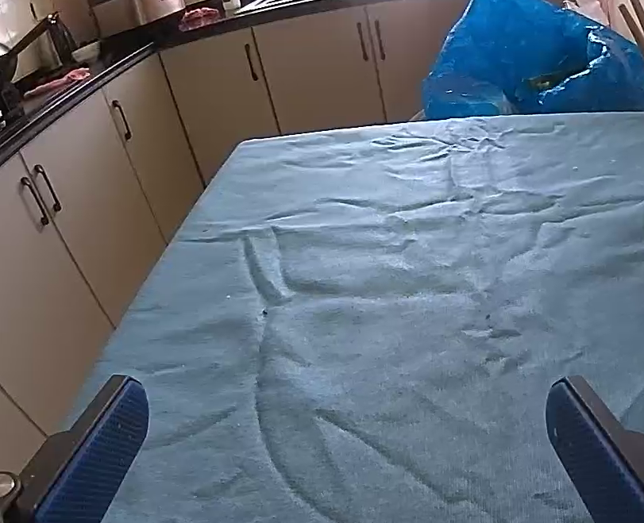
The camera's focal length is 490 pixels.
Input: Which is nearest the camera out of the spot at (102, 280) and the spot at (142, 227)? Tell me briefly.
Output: The closer one is the spot at (102, 280).
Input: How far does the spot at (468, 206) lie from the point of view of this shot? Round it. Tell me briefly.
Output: About 44 cm from the camera.
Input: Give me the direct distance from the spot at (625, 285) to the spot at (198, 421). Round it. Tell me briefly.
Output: Close to 33 cm.
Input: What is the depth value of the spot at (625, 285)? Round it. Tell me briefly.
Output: It's roughly 32 cm from the lens.
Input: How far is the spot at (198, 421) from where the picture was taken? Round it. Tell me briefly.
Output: The spot at (198, 421) sits about 31 cm away.
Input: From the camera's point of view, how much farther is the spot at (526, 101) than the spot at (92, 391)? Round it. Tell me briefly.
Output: It's 46 cm farther away.
